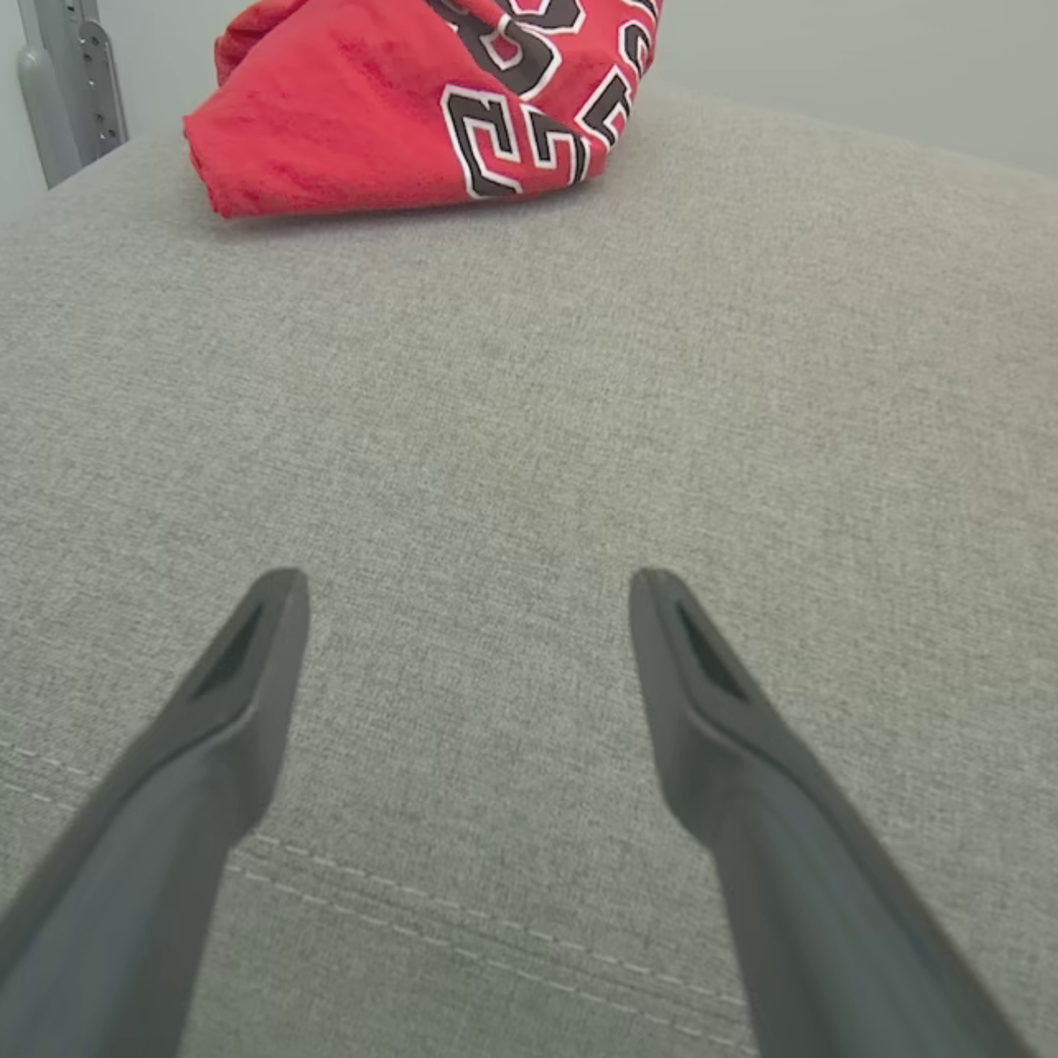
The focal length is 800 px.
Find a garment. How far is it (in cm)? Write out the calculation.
Location: (411, 93)
Opposite edges: (208, 100), (633, 100)
Size in the image = 633 - 208 = 425 px
Real size ≈ 15.5 cm
Depth = focal length * real size / size in the image = 800 * 15.5 / 425 = 29.2 cm
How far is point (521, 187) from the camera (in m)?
0.291
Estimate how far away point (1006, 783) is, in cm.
17.2
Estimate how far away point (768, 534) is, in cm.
20.6
